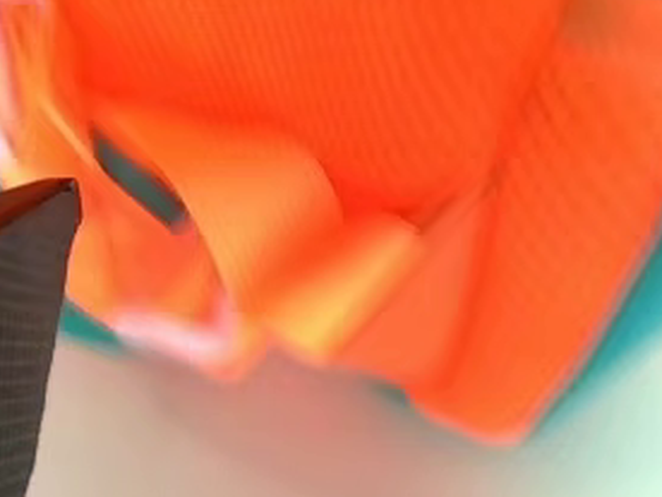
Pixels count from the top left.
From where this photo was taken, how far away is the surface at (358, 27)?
The surface at (358, 27) has a depth from the camera of 12.0 centimetres.
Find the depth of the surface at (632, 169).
The camera sees the surface at (632, 169) at a depth of 11.1 centimetres.
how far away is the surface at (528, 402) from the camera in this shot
The distance from the camera to the surface at (528, 402) is 14.5 centimetres.
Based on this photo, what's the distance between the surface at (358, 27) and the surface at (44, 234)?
The distance from the surface at (358, 27) to the surface at (44, 234) is 4.9 centimetres.
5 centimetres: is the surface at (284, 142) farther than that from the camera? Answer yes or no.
yes
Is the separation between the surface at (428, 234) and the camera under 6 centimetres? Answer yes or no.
no
